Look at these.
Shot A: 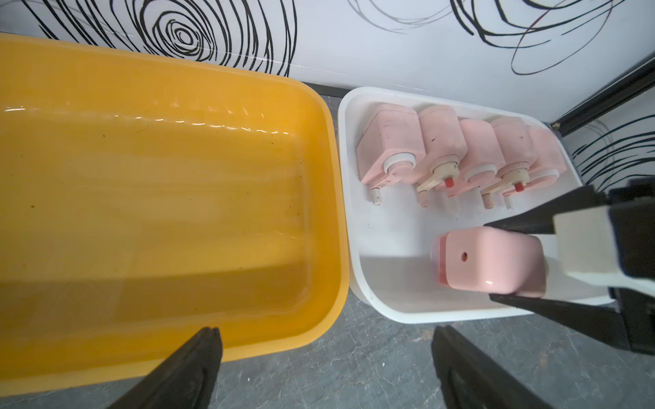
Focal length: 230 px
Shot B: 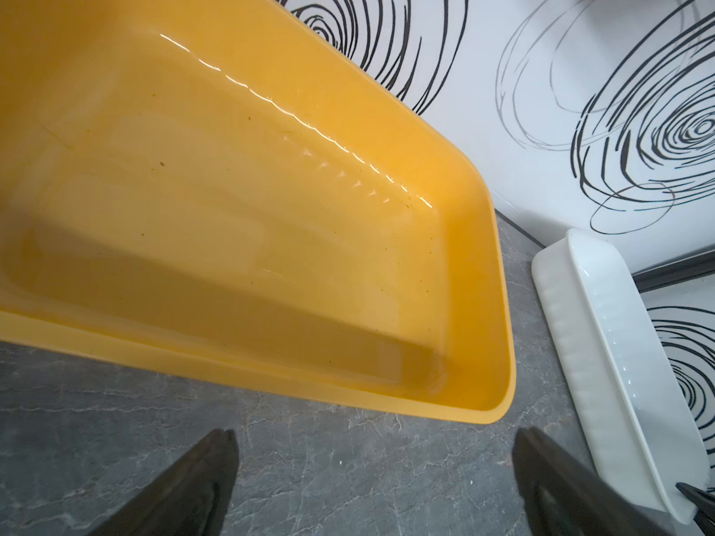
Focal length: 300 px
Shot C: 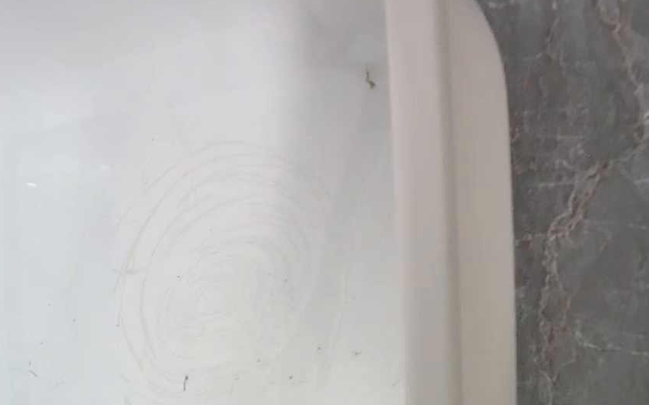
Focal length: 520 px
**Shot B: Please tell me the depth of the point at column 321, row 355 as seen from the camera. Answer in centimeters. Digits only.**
23

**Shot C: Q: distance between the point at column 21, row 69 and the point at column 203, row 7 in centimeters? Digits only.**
10

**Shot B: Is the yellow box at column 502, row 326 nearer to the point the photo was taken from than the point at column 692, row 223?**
yes

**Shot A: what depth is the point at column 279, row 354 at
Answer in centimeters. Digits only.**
22

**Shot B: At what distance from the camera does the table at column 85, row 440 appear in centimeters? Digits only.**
15

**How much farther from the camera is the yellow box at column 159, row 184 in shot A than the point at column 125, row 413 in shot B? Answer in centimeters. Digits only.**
8

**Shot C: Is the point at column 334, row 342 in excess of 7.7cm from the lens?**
yes

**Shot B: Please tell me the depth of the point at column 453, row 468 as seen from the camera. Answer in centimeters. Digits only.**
26

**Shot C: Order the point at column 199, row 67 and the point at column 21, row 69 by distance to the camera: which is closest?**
point at column 199, row 67

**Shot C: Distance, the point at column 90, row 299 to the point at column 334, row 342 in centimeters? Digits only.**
12

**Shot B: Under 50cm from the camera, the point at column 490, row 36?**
yes

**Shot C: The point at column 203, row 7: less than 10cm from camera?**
no

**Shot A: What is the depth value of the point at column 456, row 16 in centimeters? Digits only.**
32

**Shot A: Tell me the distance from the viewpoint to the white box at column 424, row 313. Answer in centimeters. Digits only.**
20

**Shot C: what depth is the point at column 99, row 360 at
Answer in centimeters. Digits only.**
22

